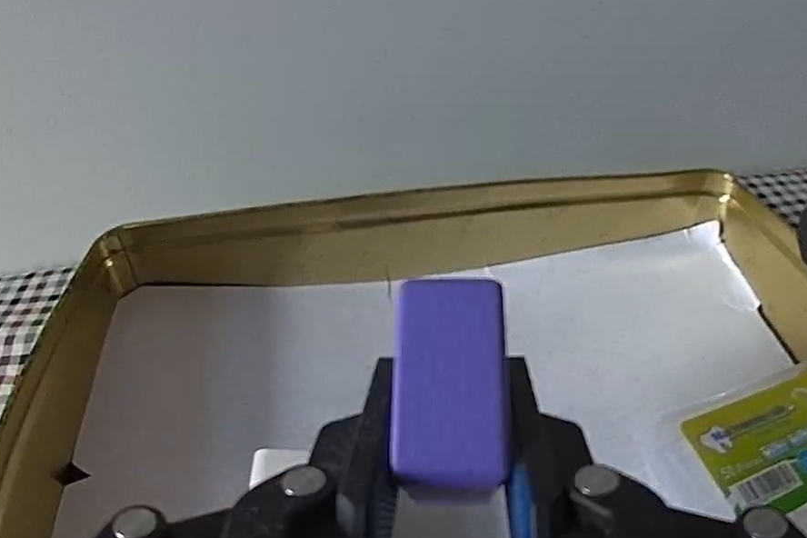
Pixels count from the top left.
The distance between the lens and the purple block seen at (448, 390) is 3.4 inches.
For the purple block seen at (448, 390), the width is 0.7 inches.
